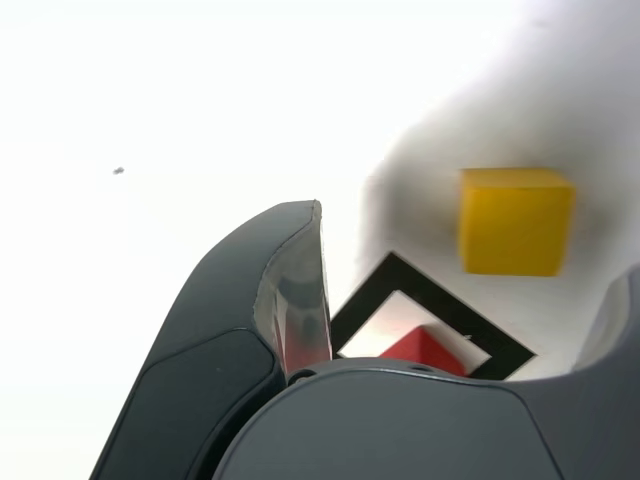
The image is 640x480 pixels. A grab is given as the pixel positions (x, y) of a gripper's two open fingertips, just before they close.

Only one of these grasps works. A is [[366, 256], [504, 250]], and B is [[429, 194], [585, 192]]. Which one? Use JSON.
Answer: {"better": "B", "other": "finger_hits_object"}

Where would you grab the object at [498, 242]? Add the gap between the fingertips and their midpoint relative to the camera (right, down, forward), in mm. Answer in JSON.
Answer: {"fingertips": [[413, 213], [599, 200]], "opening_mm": 84, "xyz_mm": [90, -16, 190]}

